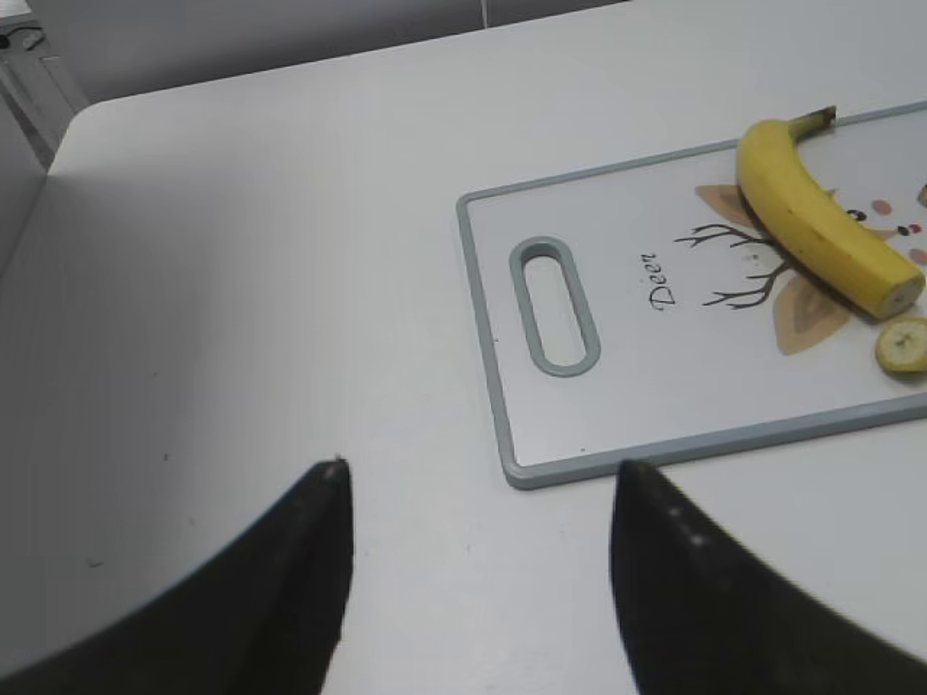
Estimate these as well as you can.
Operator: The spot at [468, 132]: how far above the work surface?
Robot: 0.0cm
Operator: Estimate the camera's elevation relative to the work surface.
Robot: 32.9cm
